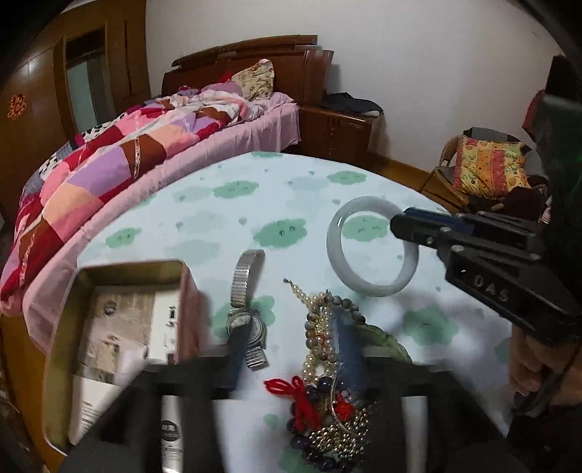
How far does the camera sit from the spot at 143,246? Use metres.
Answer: 0.250 metres
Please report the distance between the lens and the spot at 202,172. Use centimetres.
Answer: 37.0 centimetres
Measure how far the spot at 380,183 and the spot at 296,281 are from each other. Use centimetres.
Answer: 24.1 centimetres
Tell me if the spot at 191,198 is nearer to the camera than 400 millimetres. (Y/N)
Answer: Y
